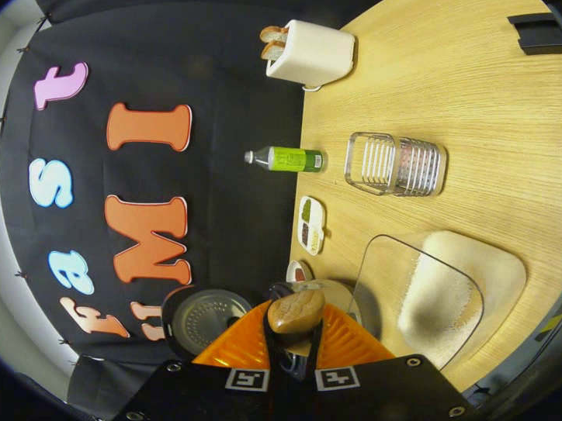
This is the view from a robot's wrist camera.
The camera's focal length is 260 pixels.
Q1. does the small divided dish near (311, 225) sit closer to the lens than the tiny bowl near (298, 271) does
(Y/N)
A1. Y.

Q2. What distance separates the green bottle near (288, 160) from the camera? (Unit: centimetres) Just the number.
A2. 57.1

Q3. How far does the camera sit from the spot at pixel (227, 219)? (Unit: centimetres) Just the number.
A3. 85.7

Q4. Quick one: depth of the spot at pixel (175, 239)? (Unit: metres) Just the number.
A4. 0.831

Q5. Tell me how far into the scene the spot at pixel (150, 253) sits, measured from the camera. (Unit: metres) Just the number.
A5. 0.818

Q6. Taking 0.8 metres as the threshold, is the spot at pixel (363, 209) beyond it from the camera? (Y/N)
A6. N.

